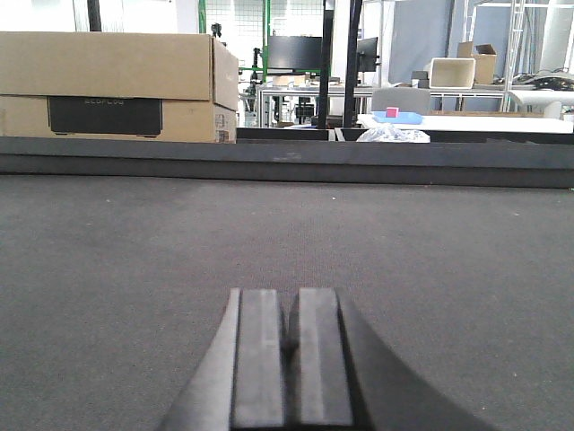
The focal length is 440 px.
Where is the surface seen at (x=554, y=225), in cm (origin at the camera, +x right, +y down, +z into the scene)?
(40.3, 3.6, 67.2)

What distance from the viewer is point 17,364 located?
1.188ft

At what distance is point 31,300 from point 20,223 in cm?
26.2

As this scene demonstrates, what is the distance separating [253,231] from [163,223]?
141 mm

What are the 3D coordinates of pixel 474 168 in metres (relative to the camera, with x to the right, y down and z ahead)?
(0.367, -0.065, 0.869)

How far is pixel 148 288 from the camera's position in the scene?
482 mm

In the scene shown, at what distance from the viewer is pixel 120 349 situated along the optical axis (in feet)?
1.252

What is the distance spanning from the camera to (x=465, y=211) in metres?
0.735

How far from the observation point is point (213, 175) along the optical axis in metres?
0.917

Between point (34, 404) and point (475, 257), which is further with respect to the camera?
point (475, 257)

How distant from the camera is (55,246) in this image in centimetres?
58.9

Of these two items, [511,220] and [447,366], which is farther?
[511,220]

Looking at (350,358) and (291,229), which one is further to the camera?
(291,229)

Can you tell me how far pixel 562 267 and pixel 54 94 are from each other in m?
0.941

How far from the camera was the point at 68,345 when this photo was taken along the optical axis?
0.386 meters

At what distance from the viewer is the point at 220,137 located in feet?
3.147

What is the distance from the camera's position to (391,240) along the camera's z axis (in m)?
0.615

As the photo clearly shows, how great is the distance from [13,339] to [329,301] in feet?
1.284

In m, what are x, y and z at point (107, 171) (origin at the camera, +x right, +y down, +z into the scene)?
(-0.375, -0.062, 0.933)

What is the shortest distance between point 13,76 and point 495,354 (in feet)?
3.240

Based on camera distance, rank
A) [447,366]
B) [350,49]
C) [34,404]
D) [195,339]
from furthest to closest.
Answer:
1. [350,49]
2. [195,339]
3. [447,366]
4. [34,404]

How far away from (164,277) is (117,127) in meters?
0.526

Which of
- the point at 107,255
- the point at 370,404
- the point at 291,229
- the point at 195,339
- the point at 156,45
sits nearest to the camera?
the point at 370,404
